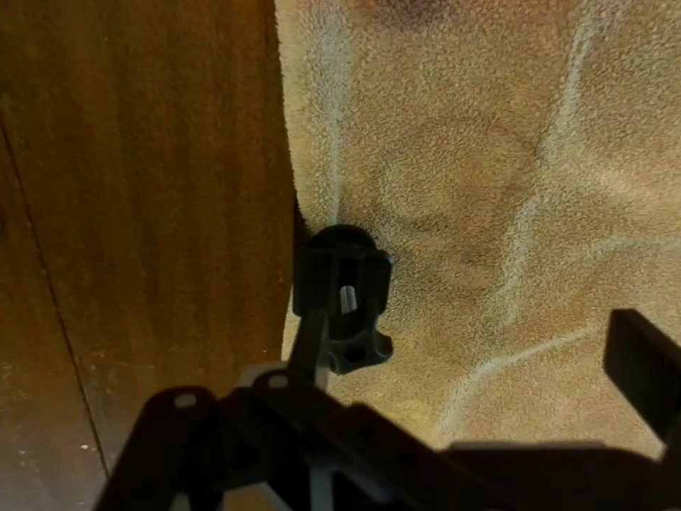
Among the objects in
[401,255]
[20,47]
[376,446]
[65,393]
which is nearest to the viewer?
[376,446]

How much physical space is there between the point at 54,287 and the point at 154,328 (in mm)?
70

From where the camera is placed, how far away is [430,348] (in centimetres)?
41.6

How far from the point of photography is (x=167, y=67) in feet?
0.94

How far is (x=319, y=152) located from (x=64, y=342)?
0.24 meters

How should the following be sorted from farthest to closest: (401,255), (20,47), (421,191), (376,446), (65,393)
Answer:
(65,393)
(401,255)
(421,191)
(20,47)
(376,446)

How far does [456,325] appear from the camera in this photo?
403 mm

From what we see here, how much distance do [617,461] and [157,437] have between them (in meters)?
0.08

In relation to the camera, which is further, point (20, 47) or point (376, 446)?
point (20, 47)

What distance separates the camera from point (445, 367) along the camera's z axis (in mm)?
431

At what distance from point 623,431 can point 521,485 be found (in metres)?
0.51

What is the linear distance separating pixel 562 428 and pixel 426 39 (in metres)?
0.39

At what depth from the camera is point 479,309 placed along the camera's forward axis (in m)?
0.40

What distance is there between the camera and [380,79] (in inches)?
11.42

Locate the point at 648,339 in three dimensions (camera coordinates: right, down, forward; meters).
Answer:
(0.080, 0.022, 0.131)

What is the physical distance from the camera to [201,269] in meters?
0.36

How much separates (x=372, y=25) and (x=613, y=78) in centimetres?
14.6

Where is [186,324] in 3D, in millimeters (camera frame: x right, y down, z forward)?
(-113, 51, 392)

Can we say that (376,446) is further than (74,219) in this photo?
No

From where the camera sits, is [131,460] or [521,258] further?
[521,258]

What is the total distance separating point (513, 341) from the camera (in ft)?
1.37

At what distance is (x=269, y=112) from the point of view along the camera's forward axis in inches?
11.88

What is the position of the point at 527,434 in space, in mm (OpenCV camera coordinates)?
(182, 174, 495)
